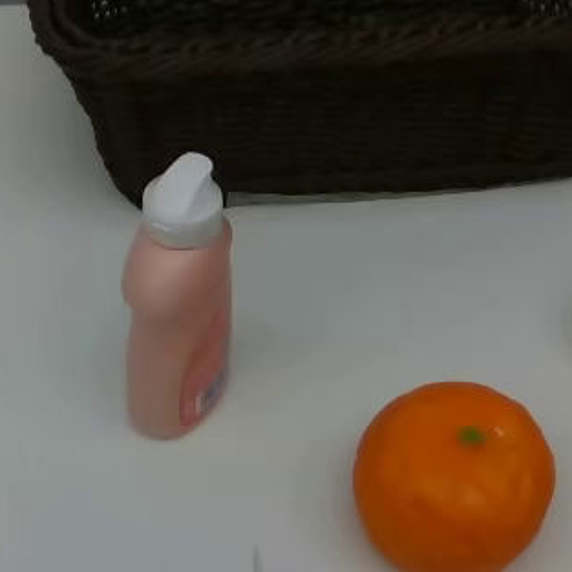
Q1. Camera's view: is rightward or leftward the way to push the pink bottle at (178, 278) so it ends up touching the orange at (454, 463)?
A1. Rightward.

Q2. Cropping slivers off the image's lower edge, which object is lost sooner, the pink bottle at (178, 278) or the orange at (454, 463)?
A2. The orange.

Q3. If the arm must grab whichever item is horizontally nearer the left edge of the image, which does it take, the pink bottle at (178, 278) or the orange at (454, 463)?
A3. The pink bottle.

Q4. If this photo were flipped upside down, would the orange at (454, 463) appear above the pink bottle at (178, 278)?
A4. Yes.

